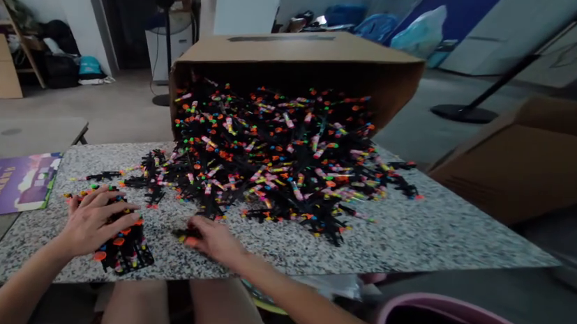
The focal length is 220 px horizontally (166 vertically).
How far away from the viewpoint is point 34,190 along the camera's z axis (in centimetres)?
35.4

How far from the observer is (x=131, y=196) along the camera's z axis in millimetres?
456

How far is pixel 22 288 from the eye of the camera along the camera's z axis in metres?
0.121

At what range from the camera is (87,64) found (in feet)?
6.662

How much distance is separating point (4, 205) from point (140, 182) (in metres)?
0.364

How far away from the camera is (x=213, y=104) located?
0.595 meters

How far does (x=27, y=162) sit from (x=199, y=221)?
0.657 m

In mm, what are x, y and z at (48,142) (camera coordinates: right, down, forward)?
(-829, -117, 532)

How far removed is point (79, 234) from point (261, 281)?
28.3 cm

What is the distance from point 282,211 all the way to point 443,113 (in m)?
2.998

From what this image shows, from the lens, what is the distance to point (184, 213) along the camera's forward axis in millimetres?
462

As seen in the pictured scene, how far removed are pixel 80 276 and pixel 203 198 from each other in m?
0.334

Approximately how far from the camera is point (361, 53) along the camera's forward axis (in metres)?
0.680

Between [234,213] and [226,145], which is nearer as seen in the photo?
[234,213]

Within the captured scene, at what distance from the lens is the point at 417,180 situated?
2.825ft

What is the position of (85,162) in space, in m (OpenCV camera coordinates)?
(-0.603, -0.011, 0.507)

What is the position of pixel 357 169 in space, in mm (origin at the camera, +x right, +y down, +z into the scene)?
(164, 31, 748)

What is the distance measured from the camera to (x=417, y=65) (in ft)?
2.181

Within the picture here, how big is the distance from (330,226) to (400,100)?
451mm
